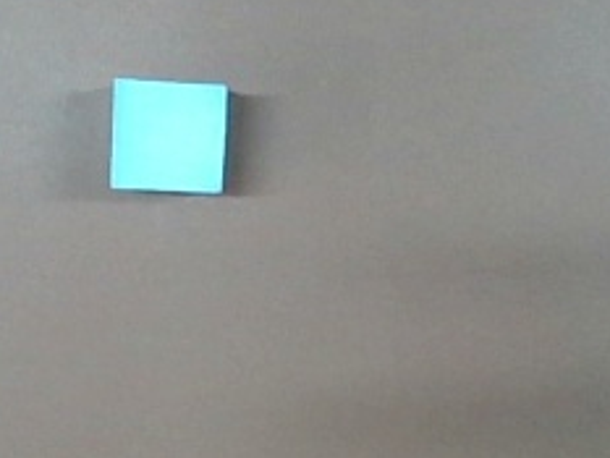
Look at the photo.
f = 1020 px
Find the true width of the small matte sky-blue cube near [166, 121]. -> 0.062m.
